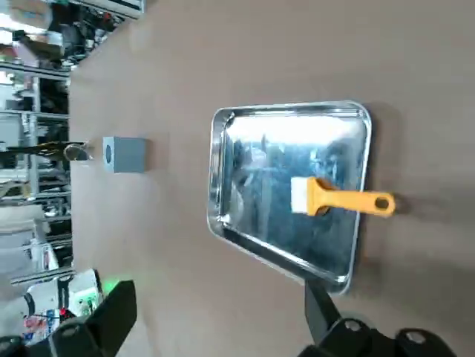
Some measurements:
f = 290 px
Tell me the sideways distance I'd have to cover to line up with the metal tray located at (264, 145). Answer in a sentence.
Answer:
The horizontal offset in the image from the tool tip to the metal tray located at (264, 145) is 4.4 cm to the right.
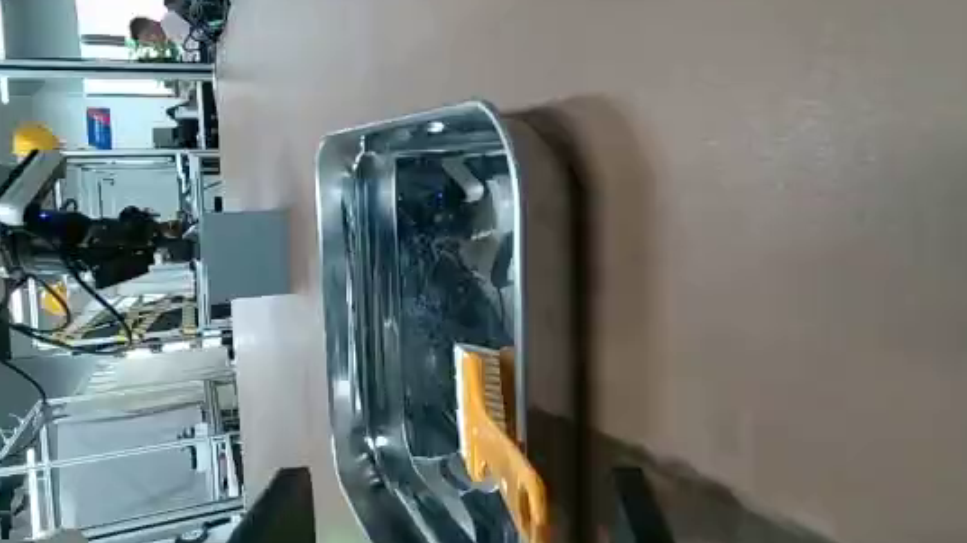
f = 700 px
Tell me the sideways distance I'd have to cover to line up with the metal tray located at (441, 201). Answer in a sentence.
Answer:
The horizontal offset in the image from the tool tip to the metal tray located at (441, 201) is 1.7 cm to the left.
